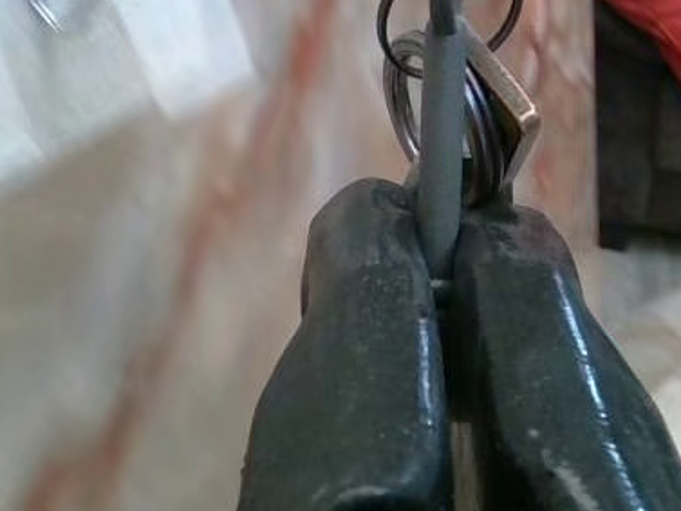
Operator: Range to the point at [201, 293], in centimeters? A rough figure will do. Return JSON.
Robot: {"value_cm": 17}
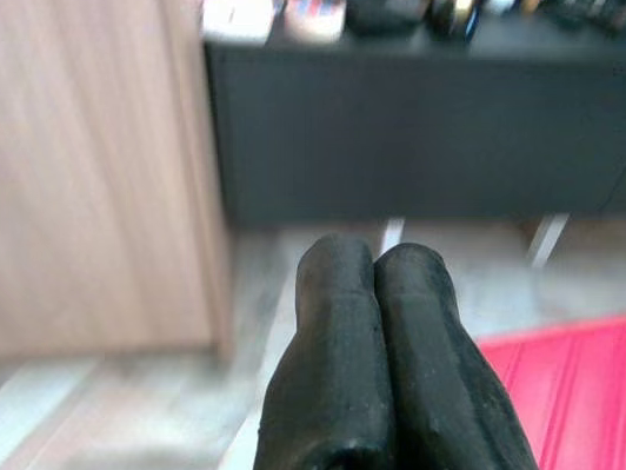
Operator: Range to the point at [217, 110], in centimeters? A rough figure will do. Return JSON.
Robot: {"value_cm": 76}
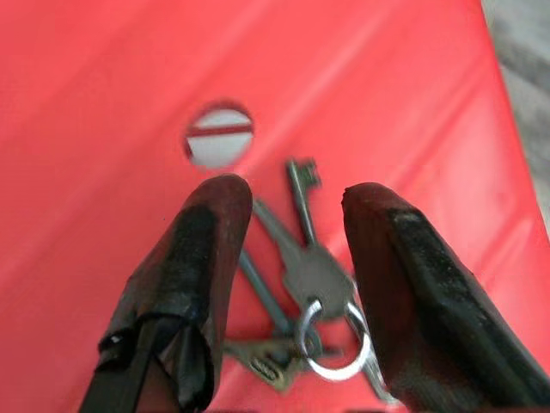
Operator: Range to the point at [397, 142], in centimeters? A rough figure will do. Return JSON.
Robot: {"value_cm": 14}
